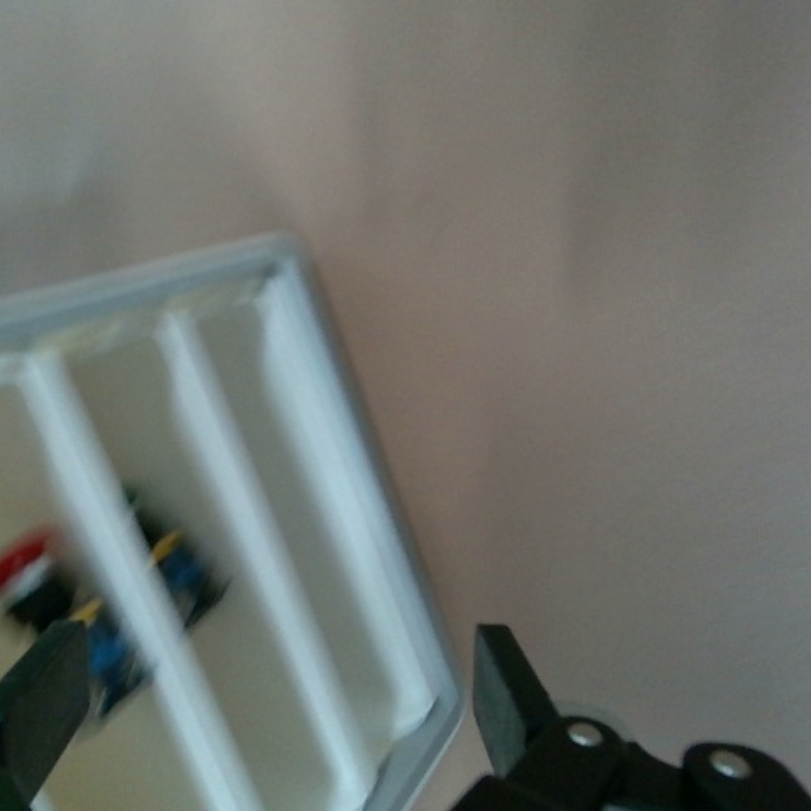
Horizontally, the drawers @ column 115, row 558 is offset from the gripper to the left.
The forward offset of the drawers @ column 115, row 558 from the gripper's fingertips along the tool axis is 7.7 centimetres.
